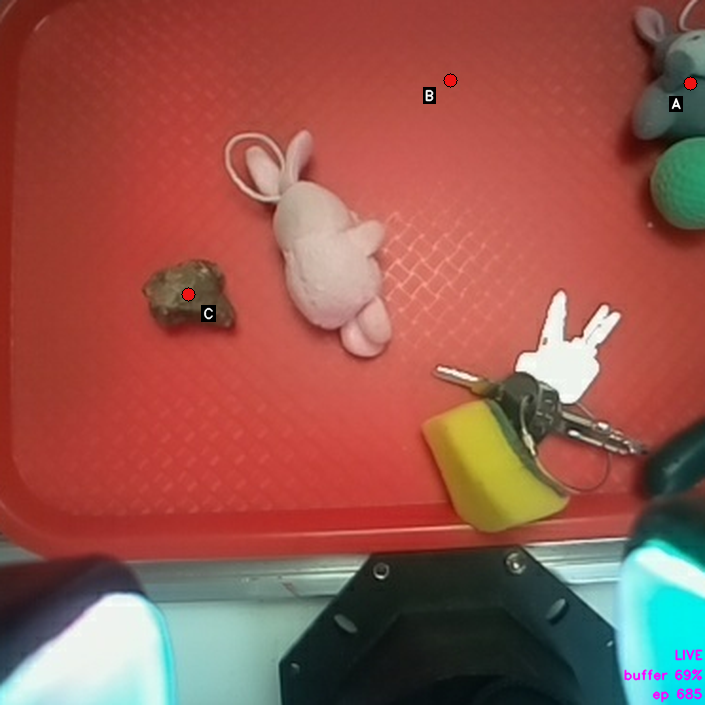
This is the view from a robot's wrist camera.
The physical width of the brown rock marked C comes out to 3.6 centimeters.
